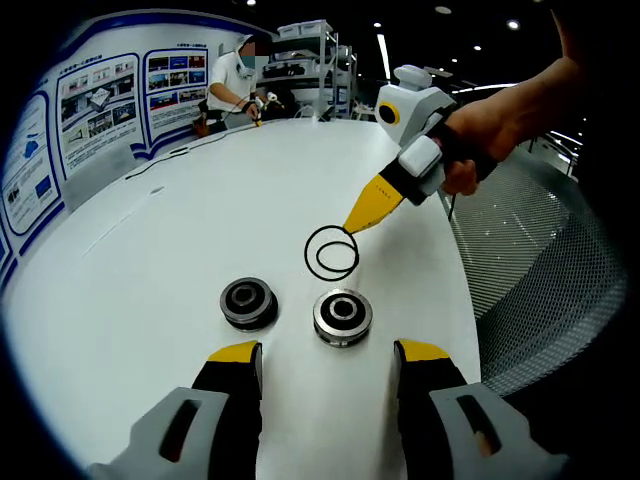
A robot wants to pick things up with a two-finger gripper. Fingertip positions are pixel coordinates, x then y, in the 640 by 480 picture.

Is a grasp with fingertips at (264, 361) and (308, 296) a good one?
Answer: No

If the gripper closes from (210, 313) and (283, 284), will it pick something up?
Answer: Yes

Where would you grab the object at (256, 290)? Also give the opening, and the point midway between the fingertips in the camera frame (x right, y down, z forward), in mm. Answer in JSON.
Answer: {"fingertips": [[213, 322], [287, 292]], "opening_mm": 67, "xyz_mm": [-59, 50, 157]}

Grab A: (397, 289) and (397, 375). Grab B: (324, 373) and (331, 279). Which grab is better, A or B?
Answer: B

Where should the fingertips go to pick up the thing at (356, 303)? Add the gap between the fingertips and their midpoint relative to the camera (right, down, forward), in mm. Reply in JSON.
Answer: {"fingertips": [[300, 314], [382, 326]], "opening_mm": 63, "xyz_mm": [13, 57, 150]}

